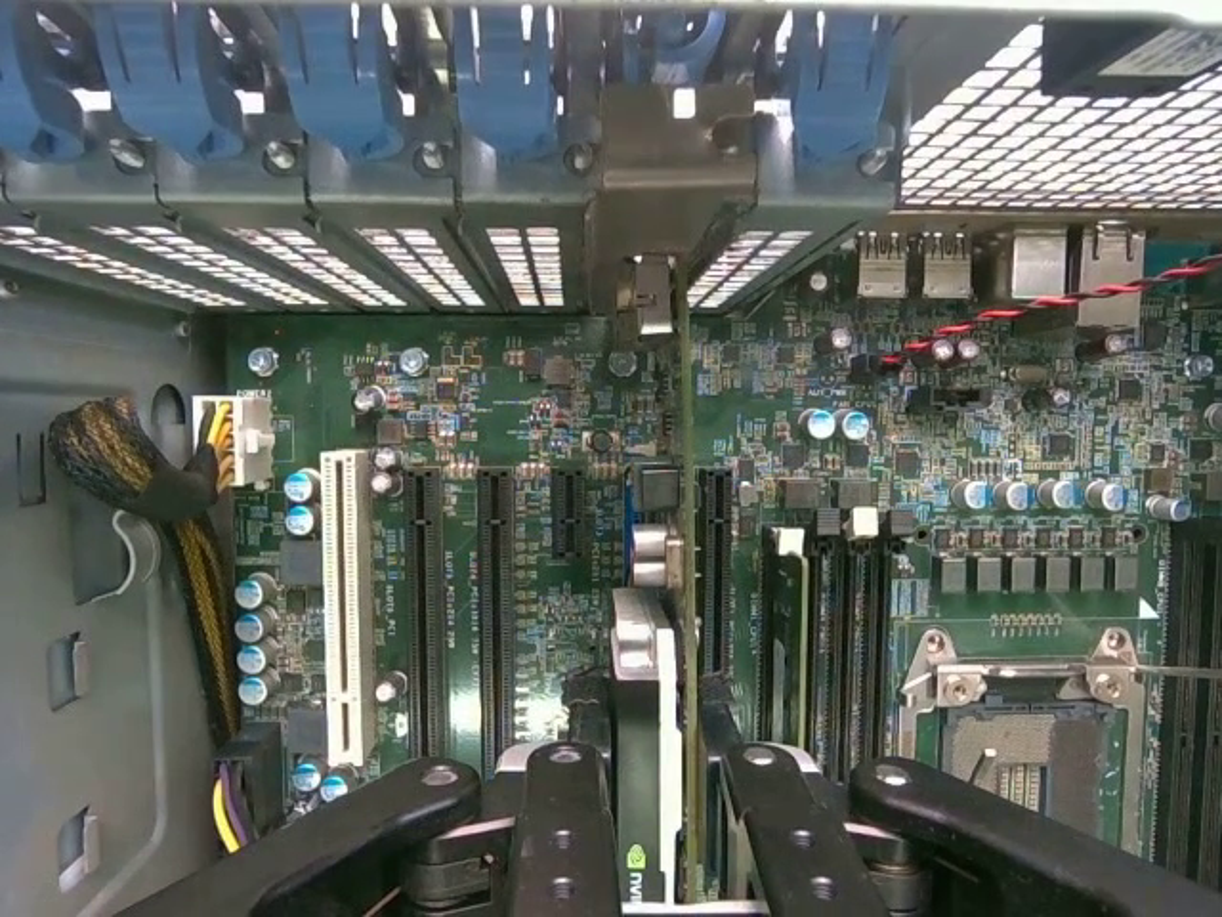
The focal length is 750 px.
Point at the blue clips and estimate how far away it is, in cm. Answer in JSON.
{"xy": [505, 77], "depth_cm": 8.9}
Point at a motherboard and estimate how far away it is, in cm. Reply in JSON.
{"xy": [480, 411], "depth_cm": 21.2}
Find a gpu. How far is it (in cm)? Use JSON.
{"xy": [644, 713], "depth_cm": 13.5}
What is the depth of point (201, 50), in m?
0.087
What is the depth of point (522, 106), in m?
0.092
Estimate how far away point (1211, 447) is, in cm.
22.2
